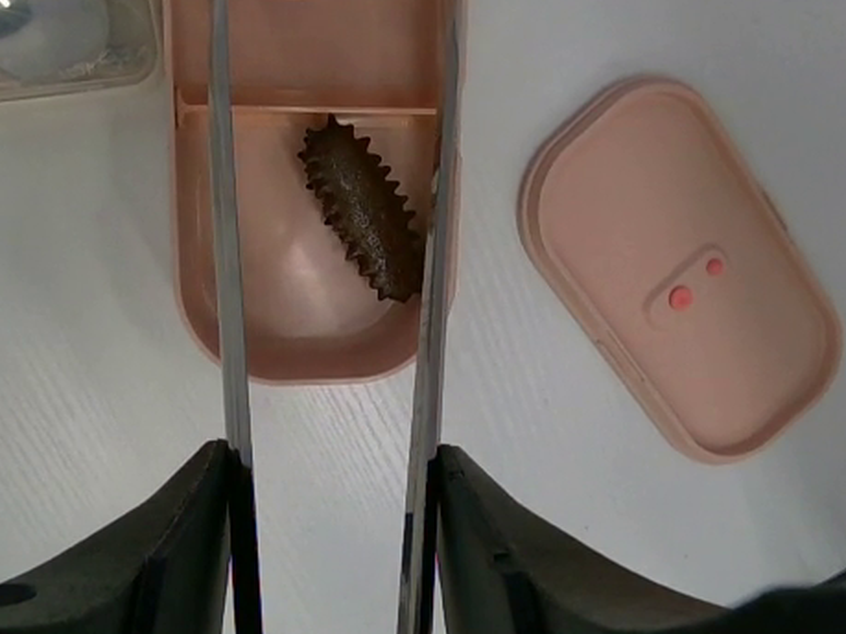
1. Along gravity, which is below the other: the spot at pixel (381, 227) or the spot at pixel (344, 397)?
the spot at pixel (344, 397)
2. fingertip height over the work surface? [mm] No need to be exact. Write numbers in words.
one hundred fifty-seven millimetres
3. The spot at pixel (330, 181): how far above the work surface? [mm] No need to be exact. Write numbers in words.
twenty-seven millimetres
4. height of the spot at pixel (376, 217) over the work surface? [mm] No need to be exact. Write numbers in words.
twenty-four millimetres
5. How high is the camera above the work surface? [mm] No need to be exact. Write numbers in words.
two hundred ninety-six millimetres
